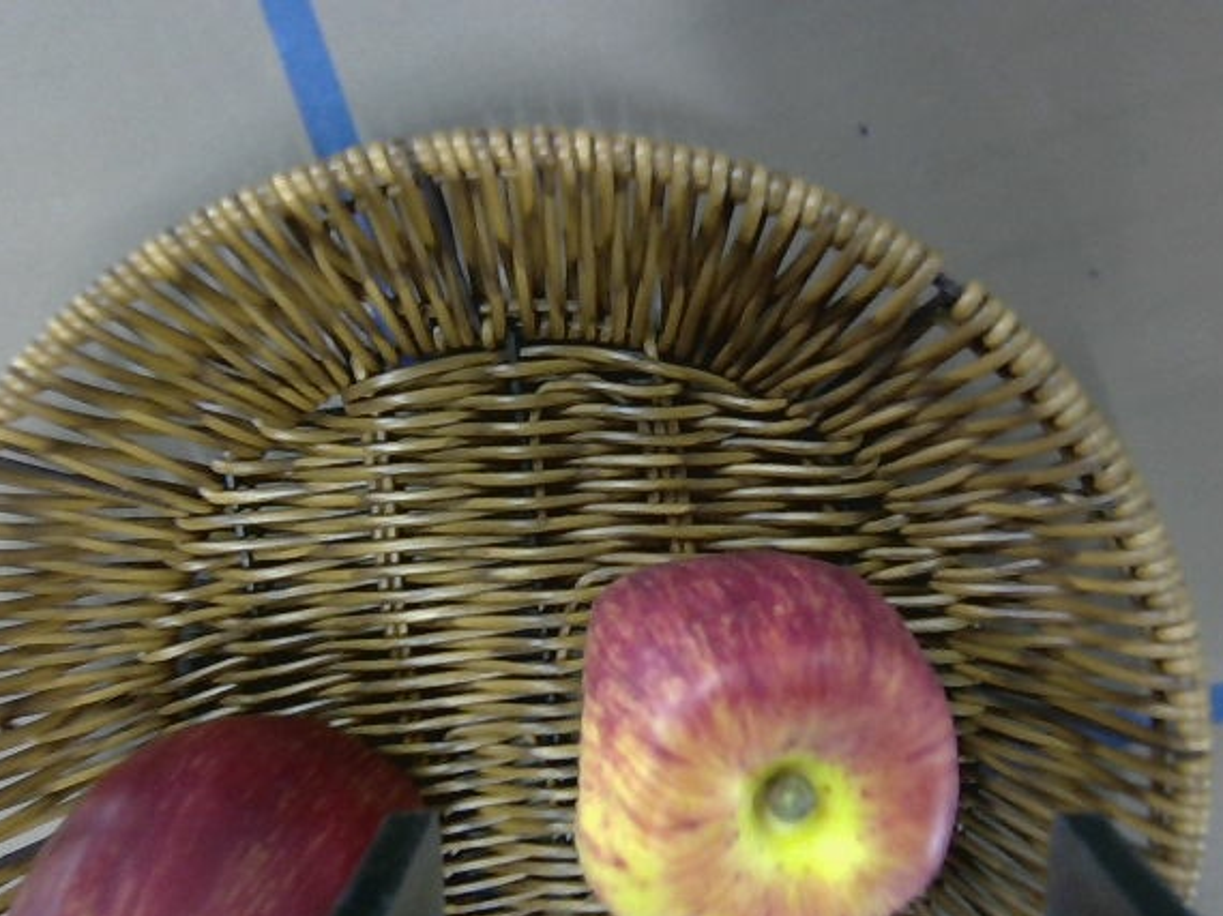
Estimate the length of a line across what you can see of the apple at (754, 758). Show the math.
True span: about 6.8 cm
Opposite edges: (580, 758), (955, 758)
Span in the image = 955 - 580 = 375 px
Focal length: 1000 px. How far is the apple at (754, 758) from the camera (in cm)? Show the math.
Depth = focal length * true span / span in the image = 1000 * 6.8 / 375 = 18.1 cm
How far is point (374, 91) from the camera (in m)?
0.21
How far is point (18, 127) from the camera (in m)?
0.22
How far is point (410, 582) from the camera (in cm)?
23.2
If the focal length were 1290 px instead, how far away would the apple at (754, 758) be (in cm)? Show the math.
Depth = focal length * true span / span in the image = 1290 * 6.8 / 375 = 23.4 cm
